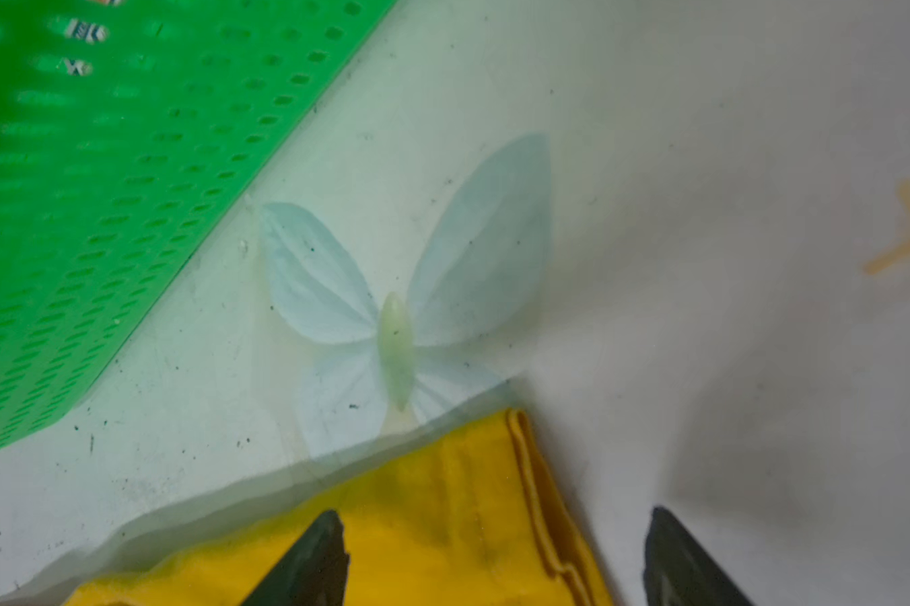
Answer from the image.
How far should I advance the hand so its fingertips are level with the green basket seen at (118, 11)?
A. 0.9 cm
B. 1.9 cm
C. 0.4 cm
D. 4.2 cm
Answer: B
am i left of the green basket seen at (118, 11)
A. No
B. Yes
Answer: A
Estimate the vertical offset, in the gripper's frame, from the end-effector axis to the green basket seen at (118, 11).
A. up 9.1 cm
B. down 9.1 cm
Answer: A
